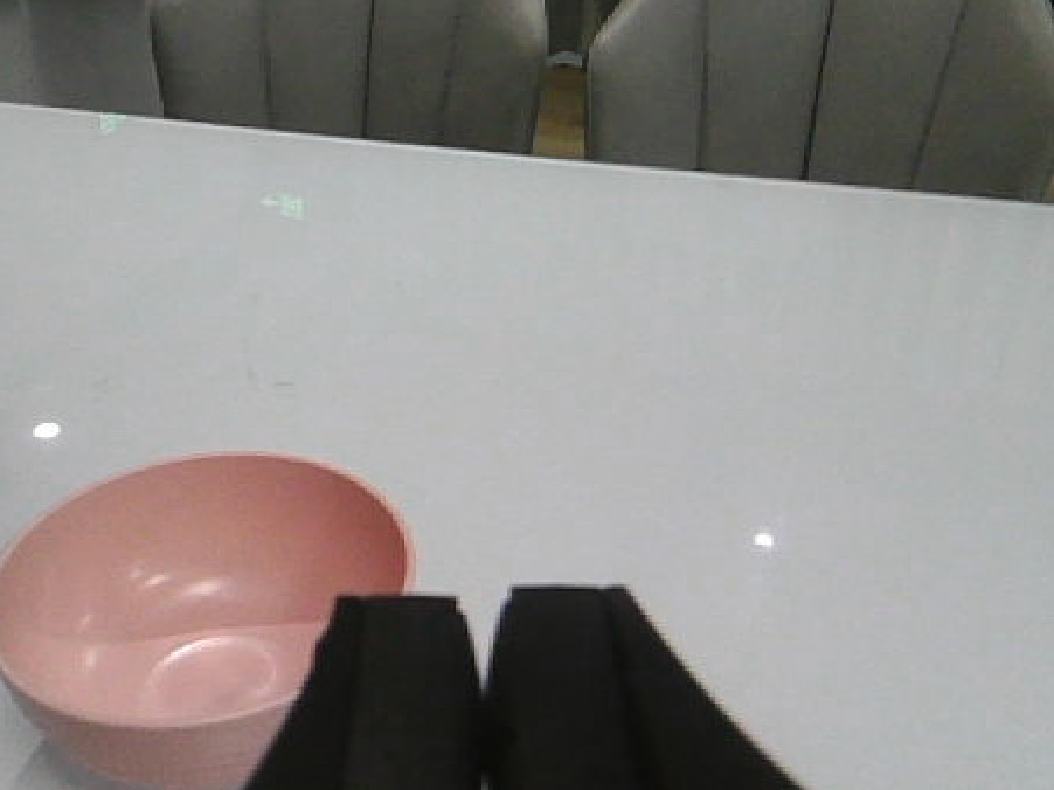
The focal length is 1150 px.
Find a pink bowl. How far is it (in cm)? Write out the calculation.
Location: (153, 618)
Edges: (58, 744), (299, 460)
Span in the image = √((299 − 58)² + (744 − 460)²) = 372 px
Physical span ≈ 12.9 cm
Distance = focal length × physical span ÷ span in the image = 1150 × 12.9 ÷ 372 = 39.9 cm
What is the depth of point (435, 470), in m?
0.52
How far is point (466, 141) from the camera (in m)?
1.33
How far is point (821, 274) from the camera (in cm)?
71.6
